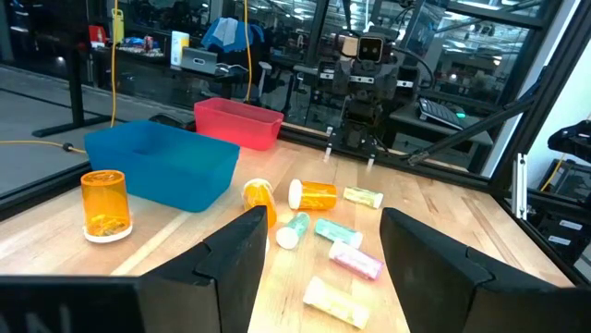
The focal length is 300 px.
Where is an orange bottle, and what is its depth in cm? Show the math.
Pixel: (107, 221)
Edge pixels: (104, 170), (108, 241)
Size in the image = √((108 - 104)² + (241 - 170)²) = 71 px
Physical size ≈ 7.7 cm
Depth = focal length · physical size / size in the image = 300 · 7.7 / 71 = 32.5 cm
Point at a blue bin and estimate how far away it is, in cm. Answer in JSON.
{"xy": [187, 176], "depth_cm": 38.0}
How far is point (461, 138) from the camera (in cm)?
71.8
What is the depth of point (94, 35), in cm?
214.3
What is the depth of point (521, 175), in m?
0.649
